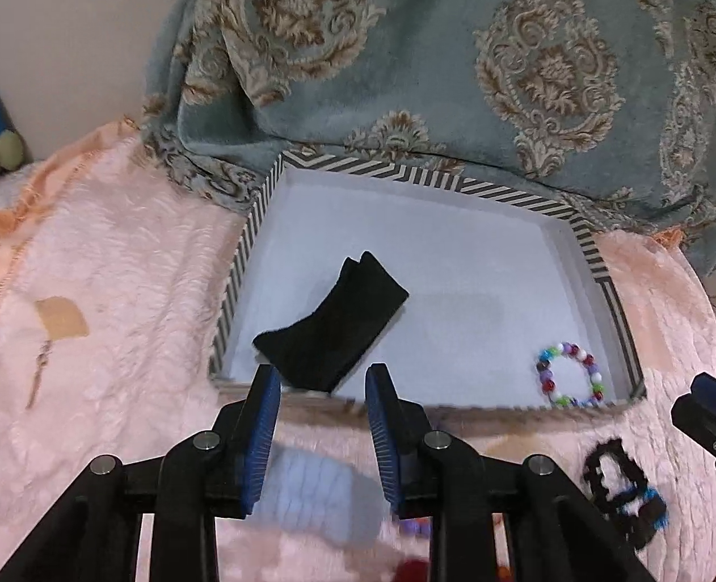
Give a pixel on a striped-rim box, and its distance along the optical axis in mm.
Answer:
(511, 193), 332 mm

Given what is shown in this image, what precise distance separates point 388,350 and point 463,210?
181 millimetres

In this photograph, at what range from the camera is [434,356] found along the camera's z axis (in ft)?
0.80

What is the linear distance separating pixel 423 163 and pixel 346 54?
0.14 metres

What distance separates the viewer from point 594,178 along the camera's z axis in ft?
1.19

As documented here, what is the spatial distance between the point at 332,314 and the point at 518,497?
0.558 ft

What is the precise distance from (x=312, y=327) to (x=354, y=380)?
0.05 meters

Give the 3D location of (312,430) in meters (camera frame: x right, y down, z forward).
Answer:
(-0.026, 0.084, 0.196)

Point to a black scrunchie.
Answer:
[613, 477]

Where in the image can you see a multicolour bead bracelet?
(573, 375)

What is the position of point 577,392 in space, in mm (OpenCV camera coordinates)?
(183, 83, 238)

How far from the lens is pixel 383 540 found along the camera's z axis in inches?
6.32

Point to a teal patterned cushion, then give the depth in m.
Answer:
(437, 46), 0.296 m

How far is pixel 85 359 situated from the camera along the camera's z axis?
19.6cm

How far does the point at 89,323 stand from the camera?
0.21 meters

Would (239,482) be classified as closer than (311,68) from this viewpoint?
Yes

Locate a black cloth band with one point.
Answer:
(332,327)

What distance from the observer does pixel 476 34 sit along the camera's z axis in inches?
11.31

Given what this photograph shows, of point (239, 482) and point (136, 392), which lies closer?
point (239, 482)

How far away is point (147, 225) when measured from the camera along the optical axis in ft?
0.92

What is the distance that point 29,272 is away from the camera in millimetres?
218

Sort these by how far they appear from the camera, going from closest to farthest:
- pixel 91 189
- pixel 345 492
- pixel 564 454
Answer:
pixel 345 492 < pixel 564 454 < pixel 91 189
